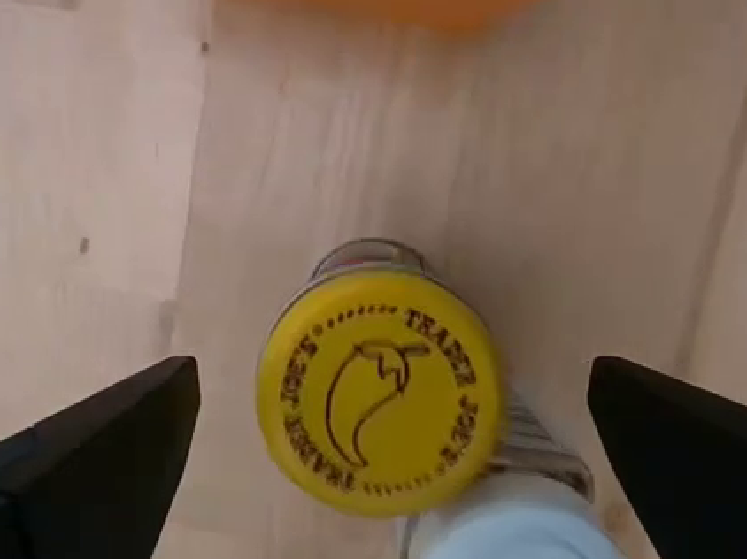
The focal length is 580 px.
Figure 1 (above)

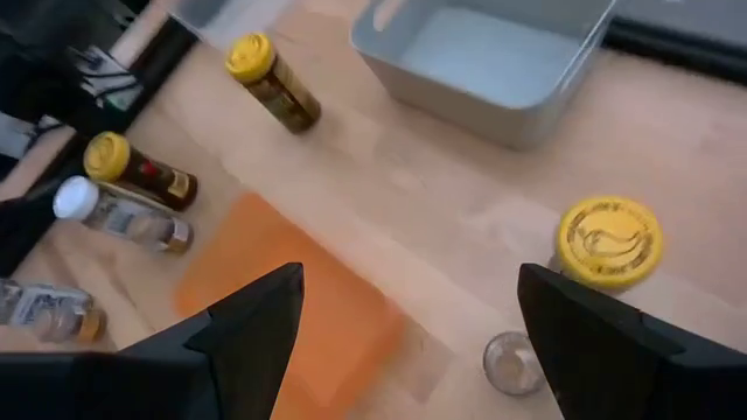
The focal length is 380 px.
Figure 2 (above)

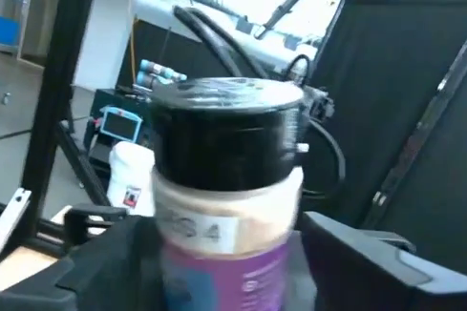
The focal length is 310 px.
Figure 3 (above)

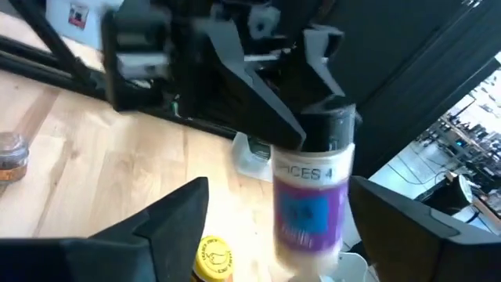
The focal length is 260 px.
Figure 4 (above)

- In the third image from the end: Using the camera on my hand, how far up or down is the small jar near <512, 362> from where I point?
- Down by 11 centimeters.
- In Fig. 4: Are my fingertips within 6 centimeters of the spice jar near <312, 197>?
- Yes.
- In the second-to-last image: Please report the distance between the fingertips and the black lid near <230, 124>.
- About 5 centimeters.
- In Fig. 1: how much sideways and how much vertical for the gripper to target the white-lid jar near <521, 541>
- Right by 3 centimeters, then down by 3 centimeters.
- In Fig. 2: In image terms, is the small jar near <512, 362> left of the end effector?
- No.
